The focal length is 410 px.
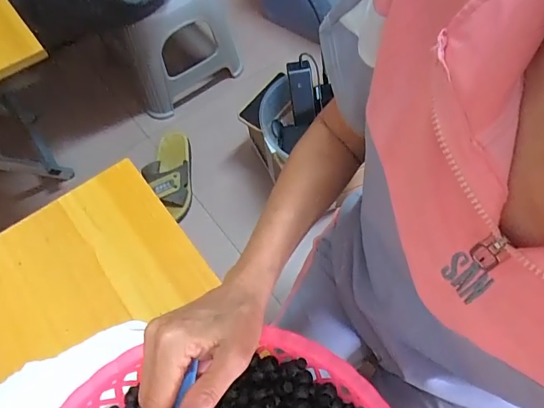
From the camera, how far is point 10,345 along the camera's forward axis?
44.4cm

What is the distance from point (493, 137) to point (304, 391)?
246 millimetres

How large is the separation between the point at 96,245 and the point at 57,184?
0.71 m

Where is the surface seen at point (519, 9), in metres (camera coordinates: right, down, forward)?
(0.116, -0.091, 0.184)

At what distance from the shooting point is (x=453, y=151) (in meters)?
0.22

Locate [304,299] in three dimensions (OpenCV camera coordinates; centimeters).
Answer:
(4.3, 12.5, 53.7)

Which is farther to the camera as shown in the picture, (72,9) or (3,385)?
(72,9)

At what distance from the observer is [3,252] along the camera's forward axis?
1.589 feet

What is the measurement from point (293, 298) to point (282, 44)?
0.96 meters

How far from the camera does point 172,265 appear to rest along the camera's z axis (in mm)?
481

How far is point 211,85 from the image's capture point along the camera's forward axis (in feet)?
3.94

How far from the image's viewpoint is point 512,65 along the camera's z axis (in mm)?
186

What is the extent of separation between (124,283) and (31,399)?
13.4 cm

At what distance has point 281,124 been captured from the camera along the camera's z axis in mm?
896

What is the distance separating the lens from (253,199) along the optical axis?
3.561 ft

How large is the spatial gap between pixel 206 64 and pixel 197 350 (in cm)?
98.0

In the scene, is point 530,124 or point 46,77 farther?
point 46,77

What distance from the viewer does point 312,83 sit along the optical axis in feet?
2.86

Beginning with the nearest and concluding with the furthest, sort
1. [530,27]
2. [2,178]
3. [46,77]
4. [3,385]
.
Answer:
1. [530,27]
2. [3,385]
3. [2,178]
4. [46,77]

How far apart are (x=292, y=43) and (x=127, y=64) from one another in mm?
496

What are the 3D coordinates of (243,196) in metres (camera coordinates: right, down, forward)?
(-0.074, -0.018, 1.079)

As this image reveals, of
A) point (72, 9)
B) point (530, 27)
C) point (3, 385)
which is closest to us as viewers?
point (530, 27)

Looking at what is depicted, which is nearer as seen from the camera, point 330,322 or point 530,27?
point 530,27
